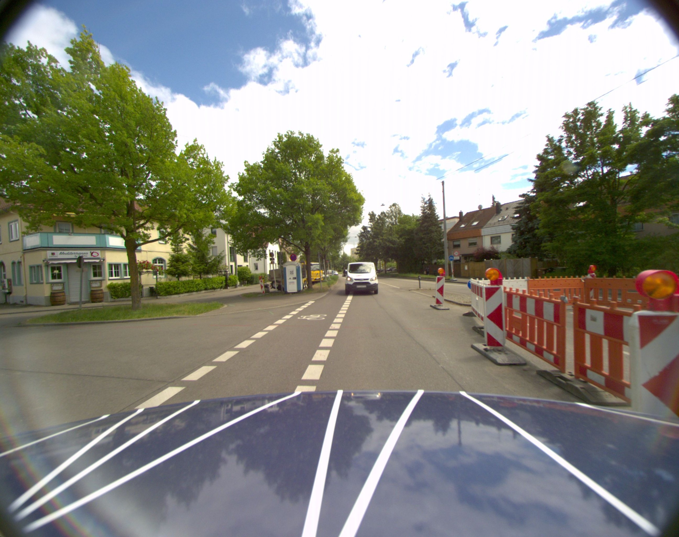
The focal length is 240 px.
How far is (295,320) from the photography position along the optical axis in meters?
7.99

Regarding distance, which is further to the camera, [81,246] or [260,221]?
[81,246]

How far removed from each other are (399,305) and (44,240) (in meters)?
23.5

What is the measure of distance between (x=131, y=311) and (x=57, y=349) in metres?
6.02

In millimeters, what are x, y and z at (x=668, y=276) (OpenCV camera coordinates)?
(16227, 253, 11793)

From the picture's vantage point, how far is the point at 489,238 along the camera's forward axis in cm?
3400

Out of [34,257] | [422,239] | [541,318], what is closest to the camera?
[541,318]

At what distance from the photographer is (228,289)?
2894cm

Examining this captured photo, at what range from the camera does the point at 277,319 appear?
27.2 ft

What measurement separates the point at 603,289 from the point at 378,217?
51619 millimetres

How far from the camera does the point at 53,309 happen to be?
51.3 ft

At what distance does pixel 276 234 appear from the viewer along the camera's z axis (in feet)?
50.7

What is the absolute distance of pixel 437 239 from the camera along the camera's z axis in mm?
38214

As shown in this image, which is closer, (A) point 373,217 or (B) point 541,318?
(B) point 541,318

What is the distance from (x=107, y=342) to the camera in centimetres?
653

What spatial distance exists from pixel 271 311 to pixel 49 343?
626 cm

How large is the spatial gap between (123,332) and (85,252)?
49.3 ft

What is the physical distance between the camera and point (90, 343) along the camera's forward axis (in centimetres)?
652

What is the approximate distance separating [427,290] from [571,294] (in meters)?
11.5

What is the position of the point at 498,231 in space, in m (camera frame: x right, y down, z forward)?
(21.62, -5.43, 32.74)

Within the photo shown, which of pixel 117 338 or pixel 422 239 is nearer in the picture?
pixel 117 338

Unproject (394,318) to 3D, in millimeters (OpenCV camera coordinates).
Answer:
(1826, 1607, 8036)

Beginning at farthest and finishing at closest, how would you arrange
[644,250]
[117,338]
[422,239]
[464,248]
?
[422,239], [464,248], [644,250], [117,338]
